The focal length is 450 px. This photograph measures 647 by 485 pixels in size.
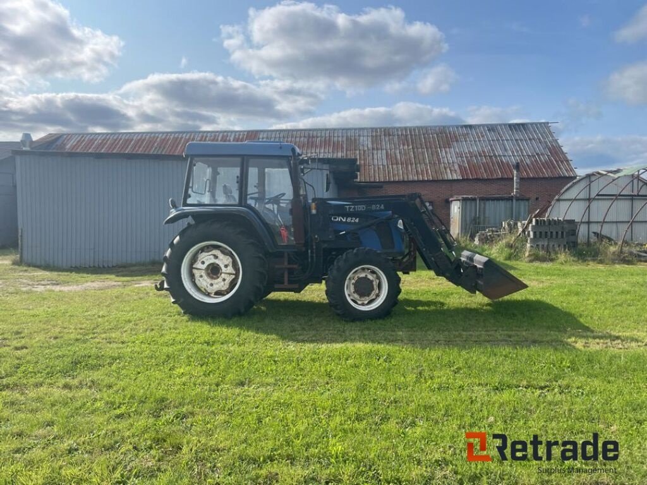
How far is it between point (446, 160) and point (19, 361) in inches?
856

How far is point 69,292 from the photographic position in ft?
27.3

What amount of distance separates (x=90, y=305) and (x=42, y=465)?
4.59 meters

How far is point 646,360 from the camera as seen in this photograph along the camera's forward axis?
4199mm

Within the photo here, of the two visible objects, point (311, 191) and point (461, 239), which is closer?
point (311, 191)

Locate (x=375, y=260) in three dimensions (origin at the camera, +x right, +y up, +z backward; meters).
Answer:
(0.67, -0.23, -5.81)

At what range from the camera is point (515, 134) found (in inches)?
985

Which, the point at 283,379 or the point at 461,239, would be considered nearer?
the point at 283,379

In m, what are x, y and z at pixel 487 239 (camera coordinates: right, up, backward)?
(5.58, 0.10, -15.29)

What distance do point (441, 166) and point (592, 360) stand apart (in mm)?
19585

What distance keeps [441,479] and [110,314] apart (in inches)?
203

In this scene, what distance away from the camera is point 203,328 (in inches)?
212

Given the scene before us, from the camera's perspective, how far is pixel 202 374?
3.96 metres

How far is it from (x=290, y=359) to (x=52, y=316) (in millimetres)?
3820

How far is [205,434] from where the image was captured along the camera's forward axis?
2.97 metres

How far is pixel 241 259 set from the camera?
19.5 ft

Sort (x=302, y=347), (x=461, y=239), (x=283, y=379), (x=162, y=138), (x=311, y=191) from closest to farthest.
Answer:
(x=283, y=379) < (x=302, y=347) < (x=311, y=191) < (x=461, y=239) < (x=162, y=138)

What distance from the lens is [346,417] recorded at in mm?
3160

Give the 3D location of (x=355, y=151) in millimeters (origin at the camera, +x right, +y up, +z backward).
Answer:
(1739, 4942, -24500)

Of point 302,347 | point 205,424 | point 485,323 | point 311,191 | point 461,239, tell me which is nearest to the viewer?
point 205,424

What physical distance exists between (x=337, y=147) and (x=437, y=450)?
918 inches

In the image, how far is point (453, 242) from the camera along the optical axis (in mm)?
6770
